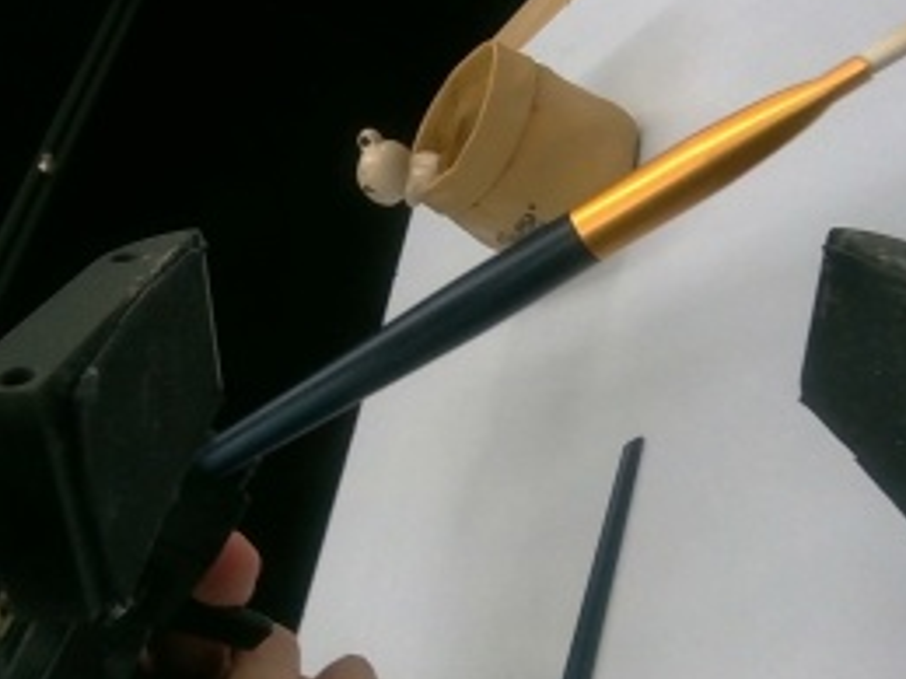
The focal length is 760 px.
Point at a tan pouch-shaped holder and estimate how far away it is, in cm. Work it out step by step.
Pixel: (533, 141)
Endpoints: (469, 232), (566, 82)
Size in the image = sqrt((566 - 469)^2 + (232 - 82)^2) = 179 px
Actual size: about 7.4 cm
Distance from the camera = focal length * actual size / size in the image = 760 * 7.4 / 179 = 31.4 cm
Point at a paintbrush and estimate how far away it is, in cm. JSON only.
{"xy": [722, 148], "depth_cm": 8.8}
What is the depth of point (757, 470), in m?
0.208
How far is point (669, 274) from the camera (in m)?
0.275
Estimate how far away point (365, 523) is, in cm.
46.0
